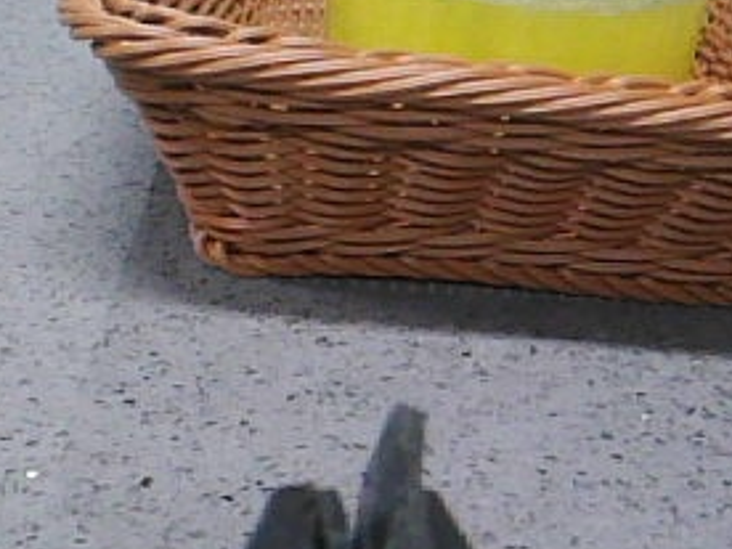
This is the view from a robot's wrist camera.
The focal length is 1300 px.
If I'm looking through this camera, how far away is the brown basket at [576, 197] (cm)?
approx. 29.5 cm

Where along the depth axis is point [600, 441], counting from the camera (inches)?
approx. 10.7 in

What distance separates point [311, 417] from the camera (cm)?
approx. 26.9 cm

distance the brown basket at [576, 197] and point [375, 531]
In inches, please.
approx. 7.5 in

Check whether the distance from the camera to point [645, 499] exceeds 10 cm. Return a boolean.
true

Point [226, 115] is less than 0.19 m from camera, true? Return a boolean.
false

